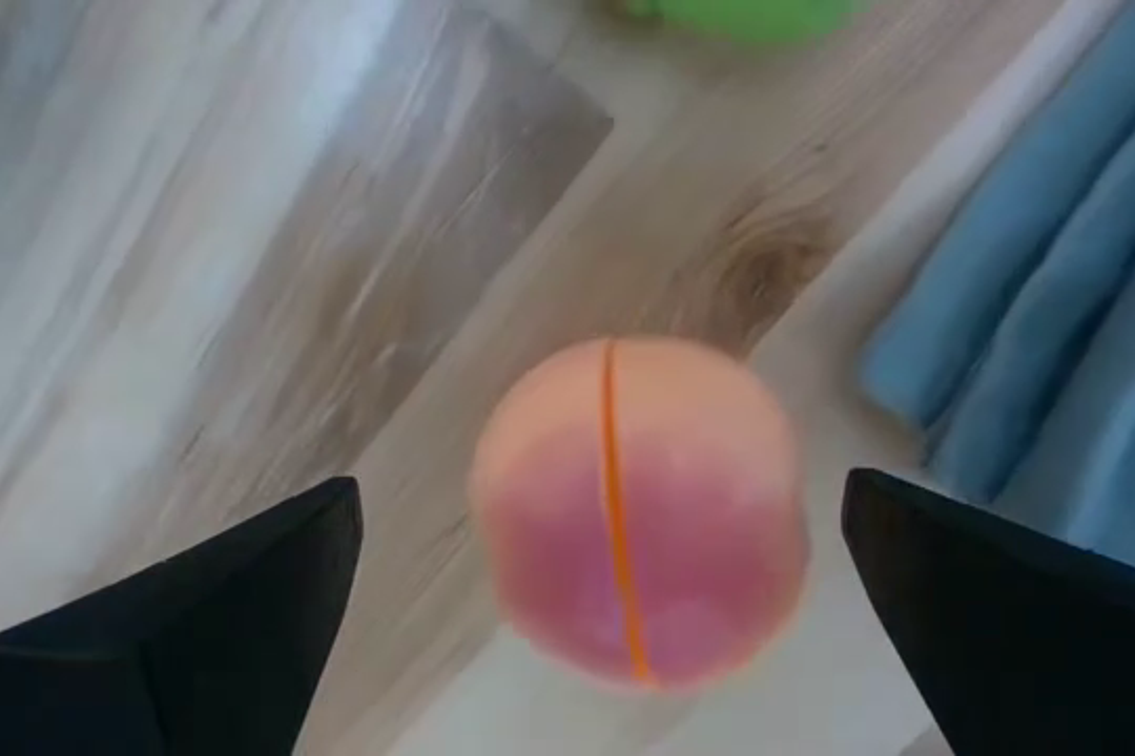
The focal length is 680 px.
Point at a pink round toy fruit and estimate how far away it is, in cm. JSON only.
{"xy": [635, 481], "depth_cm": 8.5}
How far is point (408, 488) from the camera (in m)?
0.131
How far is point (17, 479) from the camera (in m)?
0.131
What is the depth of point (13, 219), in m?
0.117
